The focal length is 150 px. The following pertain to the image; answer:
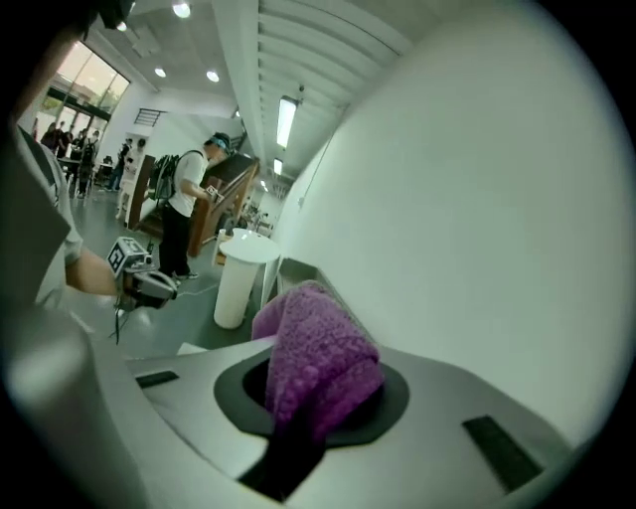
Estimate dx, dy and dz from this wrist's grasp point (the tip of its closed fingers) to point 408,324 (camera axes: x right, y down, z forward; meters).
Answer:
(0.141, 0.053, 0.082)

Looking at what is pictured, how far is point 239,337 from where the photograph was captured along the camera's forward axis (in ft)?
3.790

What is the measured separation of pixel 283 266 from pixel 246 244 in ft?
3.479

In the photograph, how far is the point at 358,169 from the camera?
534mm

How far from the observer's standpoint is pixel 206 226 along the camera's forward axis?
202.8 centimetres

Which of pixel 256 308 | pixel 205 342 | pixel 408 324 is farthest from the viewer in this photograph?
pixel 256 308

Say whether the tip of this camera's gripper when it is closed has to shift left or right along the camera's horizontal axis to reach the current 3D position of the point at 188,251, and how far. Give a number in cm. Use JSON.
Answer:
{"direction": "left", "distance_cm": 200.7}

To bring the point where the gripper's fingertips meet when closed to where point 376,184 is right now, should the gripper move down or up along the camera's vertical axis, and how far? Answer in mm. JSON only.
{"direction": "up", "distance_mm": 250}

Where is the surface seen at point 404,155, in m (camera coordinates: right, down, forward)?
(0.218, -0.244, 0.307)

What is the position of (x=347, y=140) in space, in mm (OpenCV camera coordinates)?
(185, -709, 810)

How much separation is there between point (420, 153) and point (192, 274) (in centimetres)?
228.2

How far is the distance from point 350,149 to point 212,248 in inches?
115.32

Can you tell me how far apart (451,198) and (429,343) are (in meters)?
0.216

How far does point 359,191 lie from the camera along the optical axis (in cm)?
47.5

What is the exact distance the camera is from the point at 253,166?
131.48 inches

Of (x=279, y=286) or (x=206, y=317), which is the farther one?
(x=206, y=317)

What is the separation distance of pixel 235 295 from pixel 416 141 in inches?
55.08

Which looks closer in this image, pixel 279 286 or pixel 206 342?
pixel 279 286

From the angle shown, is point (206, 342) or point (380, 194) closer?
point (380, 194)

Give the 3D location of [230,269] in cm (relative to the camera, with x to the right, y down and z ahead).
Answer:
(-68.4, 13.5, 106.4)

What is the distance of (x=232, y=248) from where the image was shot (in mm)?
1094

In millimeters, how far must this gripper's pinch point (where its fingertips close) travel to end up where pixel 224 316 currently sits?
1399

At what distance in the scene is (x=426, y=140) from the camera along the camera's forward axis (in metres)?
0.248

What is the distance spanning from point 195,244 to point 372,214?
255.0 centimetres

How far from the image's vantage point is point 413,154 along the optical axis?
0.915 feet

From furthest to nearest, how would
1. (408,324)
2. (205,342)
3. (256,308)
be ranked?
1. (256,308)
2. (205,342)
3. (408,324)

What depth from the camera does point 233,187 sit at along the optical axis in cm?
262.7
